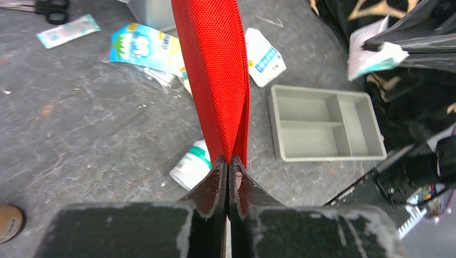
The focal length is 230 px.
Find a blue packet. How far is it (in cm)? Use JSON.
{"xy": [146, 48], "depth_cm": 38.4}
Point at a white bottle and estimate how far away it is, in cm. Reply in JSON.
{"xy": [190, 170], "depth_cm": 32.5}
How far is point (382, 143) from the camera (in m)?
0.467
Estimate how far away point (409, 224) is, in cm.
45.8
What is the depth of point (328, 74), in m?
0.528
